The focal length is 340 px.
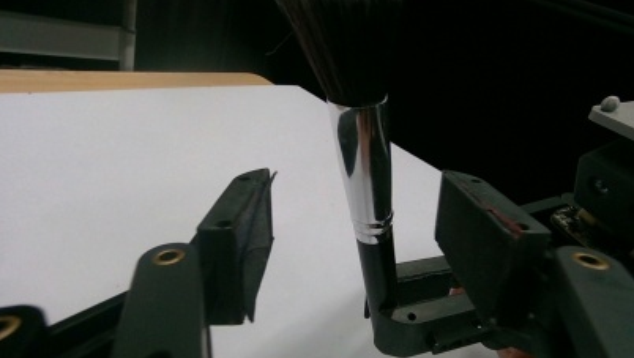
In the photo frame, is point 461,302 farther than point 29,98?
No

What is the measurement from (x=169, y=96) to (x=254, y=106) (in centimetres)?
11.2

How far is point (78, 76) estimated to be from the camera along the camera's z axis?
42.4 centimetres

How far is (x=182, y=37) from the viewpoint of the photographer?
176.5cm

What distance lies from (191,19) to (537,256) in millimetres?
2042

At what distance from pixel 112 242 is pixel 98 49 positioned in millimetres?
1660

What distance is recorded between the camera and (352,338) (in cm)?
21.6

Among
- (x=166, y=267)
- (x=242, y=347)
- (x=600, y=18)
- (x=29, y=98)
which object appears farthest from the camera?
(x=600, y=18)

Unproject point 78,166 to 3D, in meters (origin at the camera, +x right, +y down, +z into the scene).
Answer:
(-0.180, -0.010, 0.260)

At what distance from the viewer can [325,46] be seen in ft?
0.240

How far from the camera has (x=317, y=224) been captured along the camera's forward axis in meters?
0.302

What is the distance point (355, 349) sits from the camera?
0.688 ft

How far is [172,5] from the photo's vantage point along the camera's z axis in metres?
1.683

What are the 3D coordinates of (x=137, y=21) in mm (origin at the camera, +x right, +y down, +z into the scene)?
(-809, -714, 1555)

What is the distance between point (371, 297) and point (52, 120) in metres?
0.315

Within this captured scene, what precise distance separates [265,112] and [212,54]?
171.3cm

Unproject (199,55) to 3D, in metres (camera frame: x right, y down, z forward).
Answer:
(-0.649, -0.681, 1.901)

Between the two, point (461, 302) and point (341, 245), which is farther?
point (341, 245)

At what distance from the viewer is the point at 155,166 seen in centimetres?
29.2

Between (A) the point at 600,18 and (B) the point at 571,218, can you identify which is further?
(A) the point at 600,18

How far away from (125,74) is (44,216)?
1.049 feet

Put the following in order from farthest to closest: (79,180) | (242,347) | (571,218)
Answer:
(79,180) > (242,347) > (571,218)

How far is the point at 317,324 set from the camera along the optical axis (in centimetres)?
21.7
